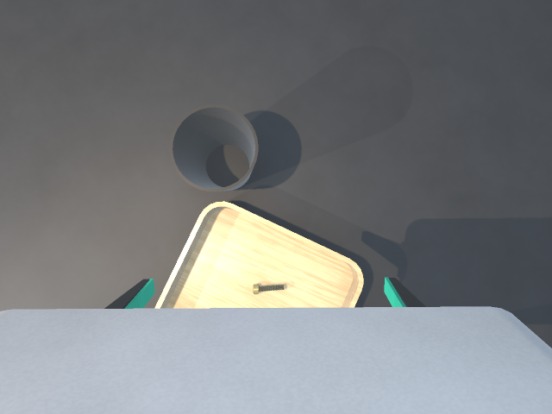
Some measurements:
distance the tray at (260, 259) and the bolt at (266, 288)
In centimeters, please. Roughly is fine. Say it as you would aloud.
four centimetres
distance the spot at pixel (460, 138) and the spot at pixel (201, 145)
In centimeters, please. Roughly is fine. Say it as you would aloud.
thirty-three centimetres
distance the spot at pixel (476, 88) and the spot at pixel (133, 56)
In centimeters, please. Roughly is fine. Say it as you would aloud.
forty-five centimetres
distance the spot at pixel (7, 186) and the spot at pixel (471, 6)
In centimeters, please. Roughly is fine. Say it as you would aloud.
sixty-four centimetres
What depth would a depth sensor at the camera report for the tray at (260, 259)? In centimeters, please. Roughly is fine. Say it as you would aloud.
forty-nine centimetres
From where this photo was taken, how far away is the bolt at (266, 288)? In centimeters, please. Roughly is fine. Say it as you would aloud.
forty-eight centimetres
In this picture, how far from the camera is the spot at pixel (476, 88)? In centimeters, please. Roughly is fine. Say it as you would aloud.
fifty centimetres
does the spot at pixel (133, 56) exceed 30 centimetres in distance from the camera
yes
